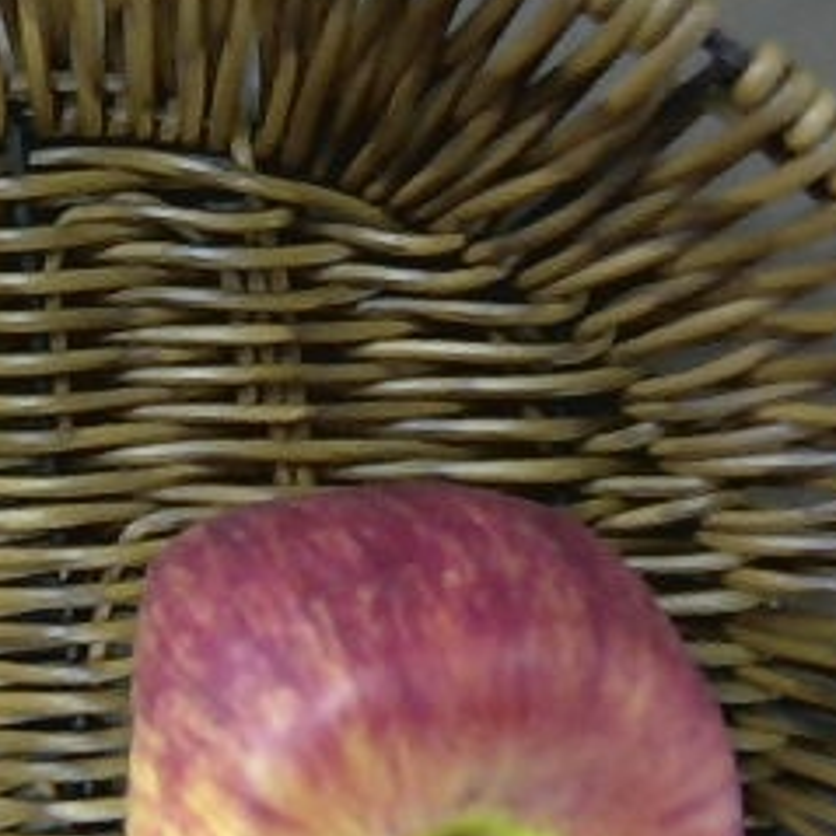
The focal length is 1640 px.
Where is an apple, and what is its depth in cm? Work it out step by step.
Position in the image: (438, 816)
Opposite edges: (127, 820), (739, 820)
Apparent size = 739 - 127 = 612 px
Physical size ~ 6.8 cm
Distance = focal length * physical size / apparent size = 1640 * 6.8 / 612 = 18.2 cm
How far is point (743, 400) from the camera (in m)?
0.213
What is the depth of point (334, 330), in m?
0.224
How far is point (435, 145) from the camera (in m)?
0.210
